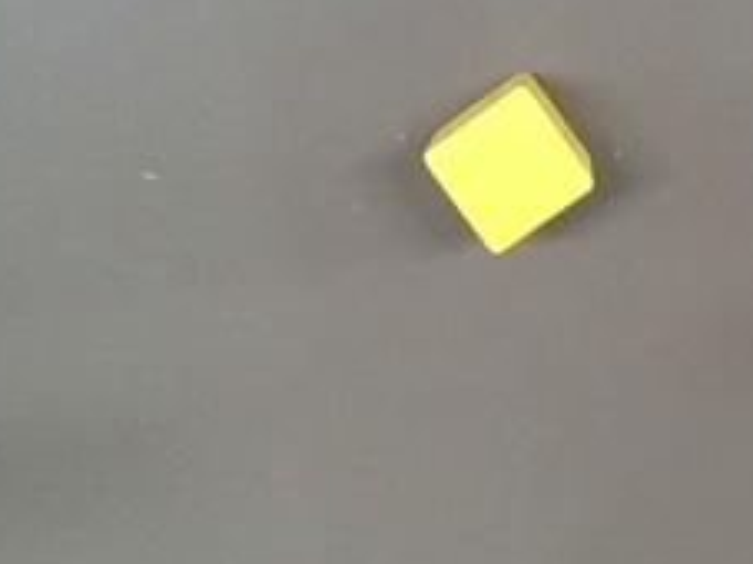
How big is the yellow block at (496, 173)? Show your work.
True span: about 5.2 cm
Opposite edges: (454, 204), (564, 124)
Span in pixels = sqrt((564 - 454)^2 + (204 - 124)^2) = 136 px
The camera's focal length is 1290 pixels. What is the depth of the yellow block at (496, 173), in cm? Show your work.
Depth = focal length * true span / span in pixels = 1290 * 5.2 / 136 = 49.3 cm
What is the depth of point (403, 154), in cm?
54.7
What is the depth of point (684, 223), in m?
0.550
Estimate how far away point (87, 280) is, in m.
0.558
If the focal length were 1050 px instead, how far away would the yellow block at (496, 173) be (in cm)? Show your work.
Depth = focal length * true span / span in pixels = 1050 * 5.2 / 136 = 40.1 cm
